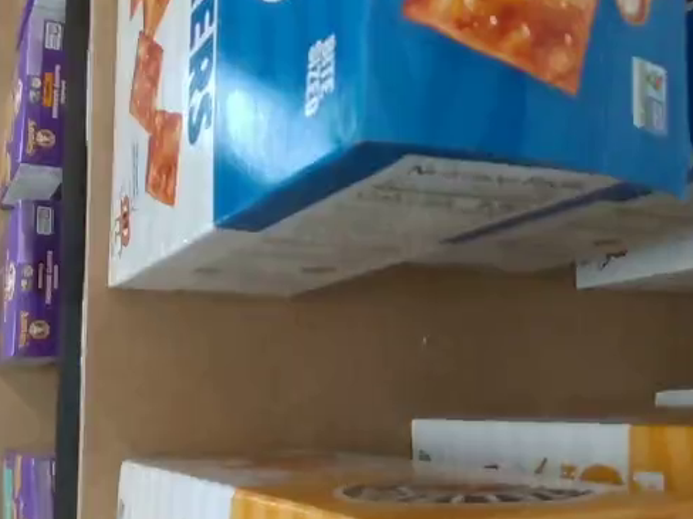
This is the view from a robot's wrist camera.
[INFO] the spot at [618, 285] camera range: 413mm
[INFO] camera-to-spot at [415, 78] distance: 138mm
[INFO] farther target (the spot at [344, 75], the spot at [497, 221]): the spot at [497, 221]
[INFO] closer to camera (the spot at [395, 109] vs the spot at [74, 78]): the spot at [395, 109]
[INFO] the spot at [304, 308] depth from viewpoint: 355mm
[INFO] Euclidean the spot at [304, 308]–the spot at [497, 221]: 167mm
